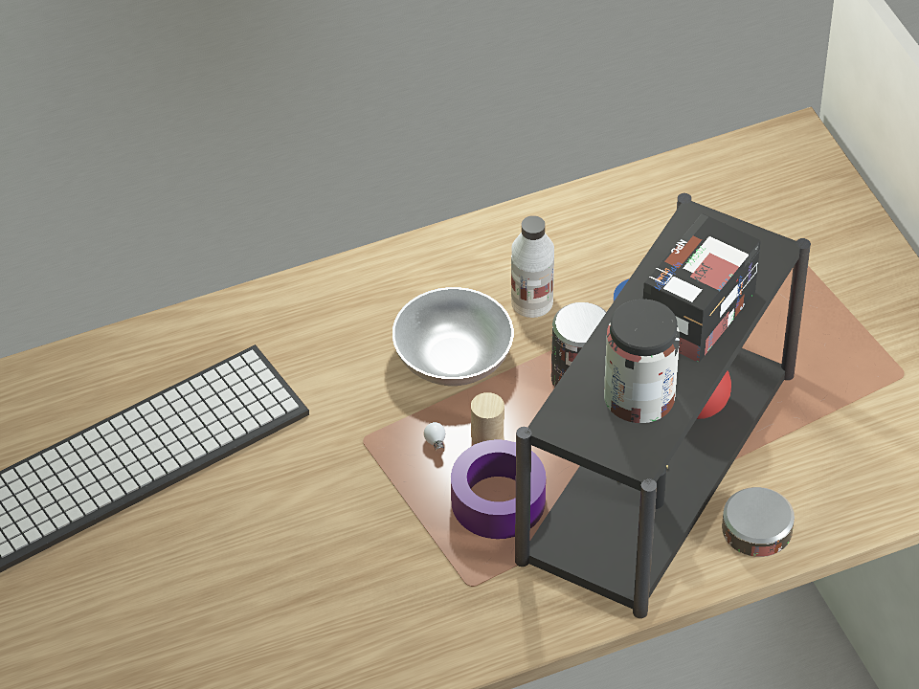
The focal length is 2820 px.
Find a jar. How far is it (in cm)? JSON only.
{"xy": [641, 361], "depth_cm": 310.4}
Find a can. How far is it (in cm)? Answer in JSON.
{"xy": [757, 522], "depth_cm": 336.3}
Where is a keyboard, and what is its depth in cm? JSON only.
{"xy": [141, 452], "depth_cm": 346.4}
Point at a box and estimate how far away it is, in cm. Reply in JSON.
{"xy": [706, 281], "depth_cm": 320.8}
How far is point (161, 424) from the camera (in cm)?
349.2
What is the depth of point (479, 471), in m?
3.43
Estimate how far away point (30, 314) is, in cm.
489.7
